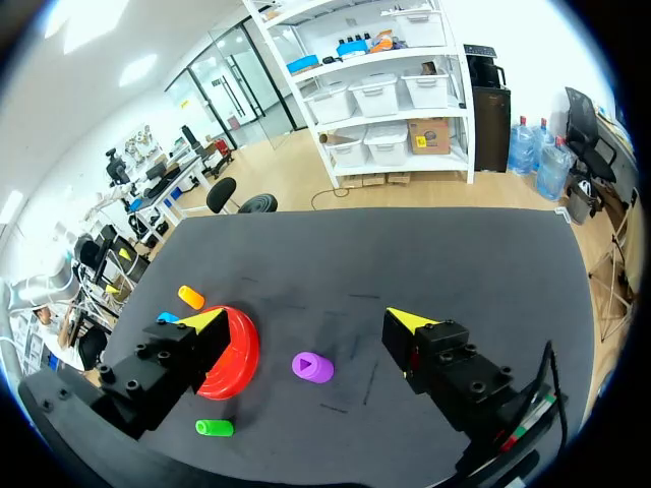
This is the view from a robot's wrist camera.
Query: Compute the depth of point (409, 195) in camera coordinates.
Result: ~140.7 cm
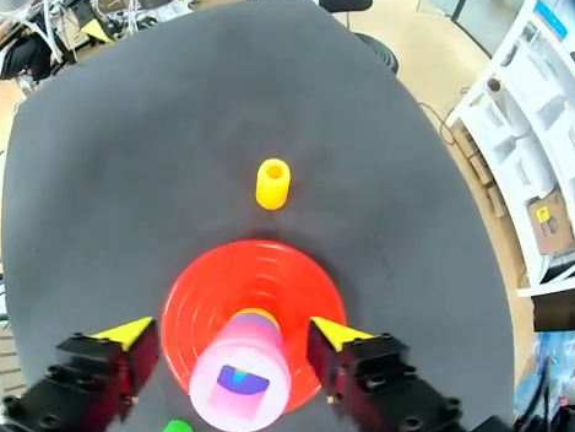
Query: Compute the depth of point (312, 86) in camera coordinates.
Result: ~31.9 cm
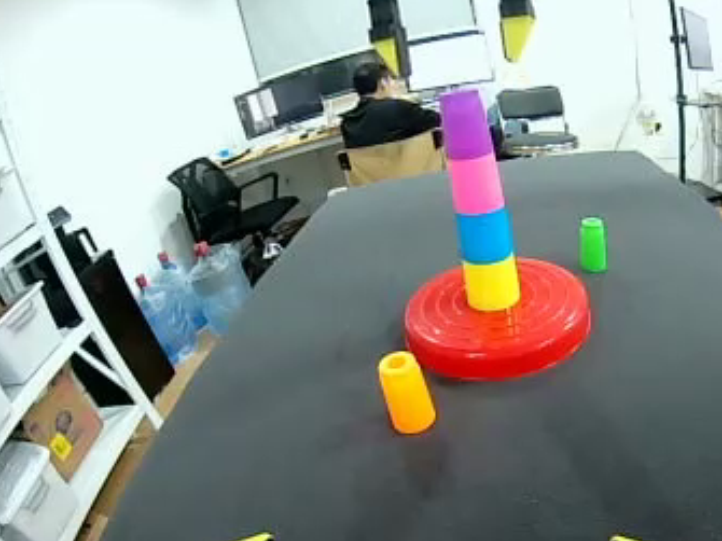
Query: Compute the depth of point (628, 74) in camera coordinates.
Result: ~271.3 cm
